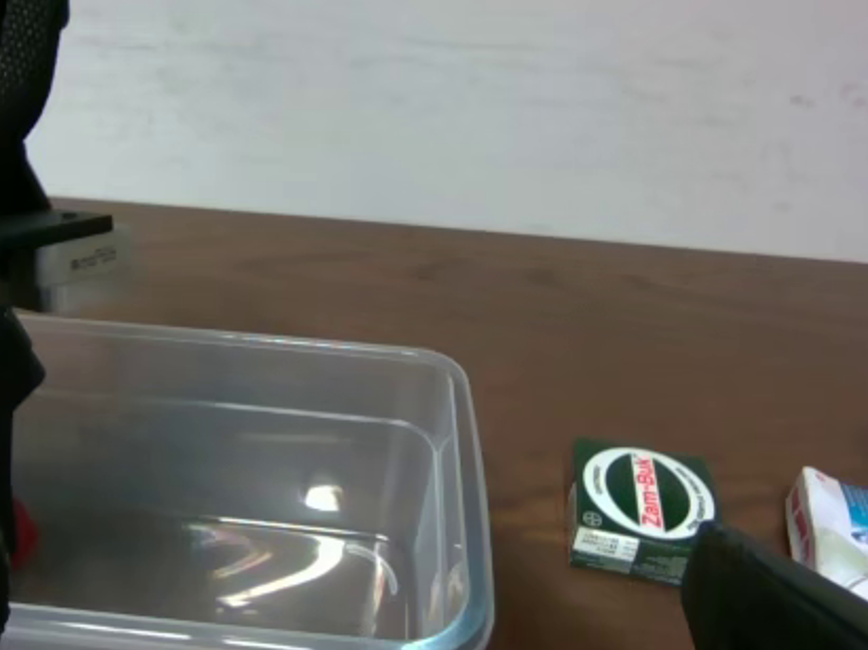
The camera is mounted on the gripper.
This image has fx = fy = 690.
Which side of the container @ (250, 486) would you tap to send it toward the middle of the picture, left or right?
left
Would a gripper nudging the green Zam-Buk box @ (643, 496) straight to the image's closest side edge push it right or left?
right
